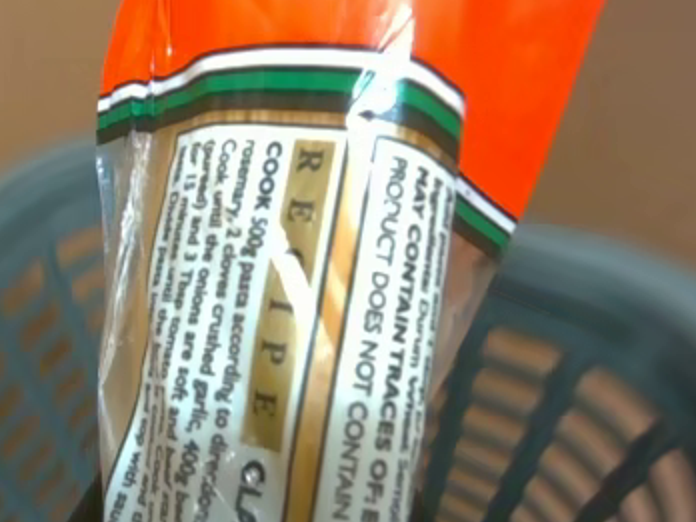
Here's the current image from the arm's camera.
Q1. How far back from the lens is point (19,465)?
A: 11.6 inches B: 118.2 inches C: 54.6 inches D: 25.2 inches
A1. A

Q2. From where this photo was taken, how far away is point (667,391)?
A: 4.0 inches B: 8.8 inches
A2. B

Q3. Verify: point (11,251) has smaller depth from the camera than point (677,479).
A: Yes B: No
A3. B

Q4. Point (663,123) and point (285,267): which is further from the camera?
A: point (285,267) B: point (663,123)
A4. B

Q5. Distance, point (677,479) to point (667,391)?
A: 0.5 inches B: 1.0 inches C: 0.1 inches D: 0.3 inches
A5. B

